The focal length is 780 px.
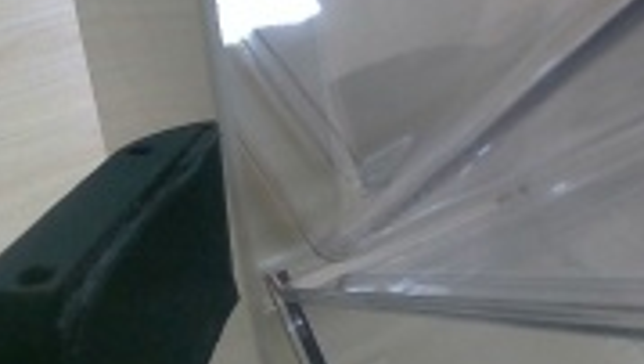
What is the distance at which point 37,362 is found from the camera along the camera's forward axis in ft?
0.226

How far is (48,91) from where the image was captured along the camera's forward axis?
0.326m

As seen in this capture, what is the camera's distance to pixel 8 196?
0.288m

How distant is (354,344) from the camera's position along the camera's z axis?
0.249 metres

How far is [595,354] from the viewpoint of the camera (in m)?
0.245
